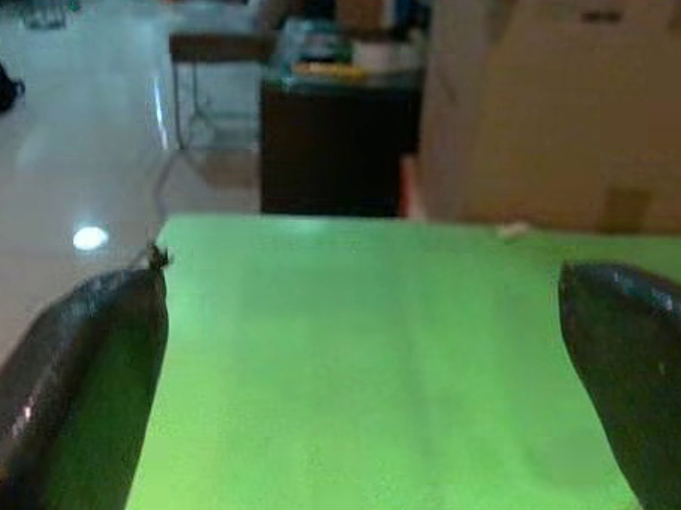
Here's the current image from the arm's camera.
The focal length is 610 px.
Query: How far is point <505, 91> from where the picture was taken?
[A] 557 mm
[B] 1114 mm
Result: [A]
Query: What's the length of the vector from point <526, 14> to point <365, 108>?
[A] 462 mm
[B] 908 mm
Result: [A]
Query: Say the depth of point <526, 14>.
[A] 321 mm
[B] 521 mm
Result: [B]
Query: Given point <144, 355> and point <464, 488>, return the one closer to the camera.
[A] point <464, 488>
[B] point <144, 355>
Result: [B]
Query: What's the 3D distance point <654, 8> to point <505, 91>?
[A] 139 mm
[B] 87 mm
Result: [A]
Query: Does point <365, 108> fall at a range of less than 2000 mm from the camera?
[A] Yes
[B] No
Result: [A]
